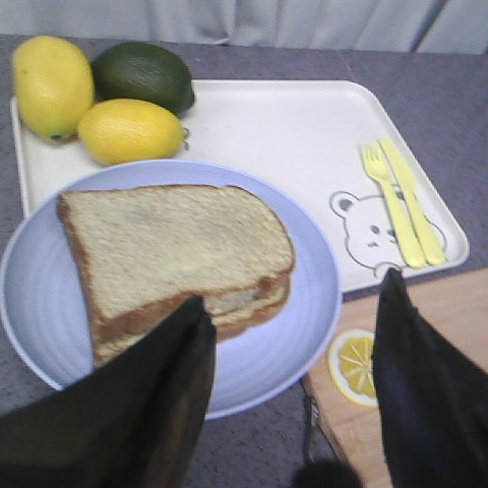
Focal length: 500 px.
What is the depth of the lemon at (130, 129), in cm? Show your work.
True size ≈ 4.8 cm
Endpoints: (126, 99), (135, 160)
Size in pixels = √((135 − 126)² + (160 − 99)²) = 62 px
Depth = focal length × true size ÷ size in pixels = 500 × 4.8 ÷ 62 = 38.7 cm
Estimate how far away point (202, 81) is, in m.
0.52
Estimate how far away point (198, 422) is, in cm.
10.6
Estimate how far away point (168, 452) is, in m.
0.09
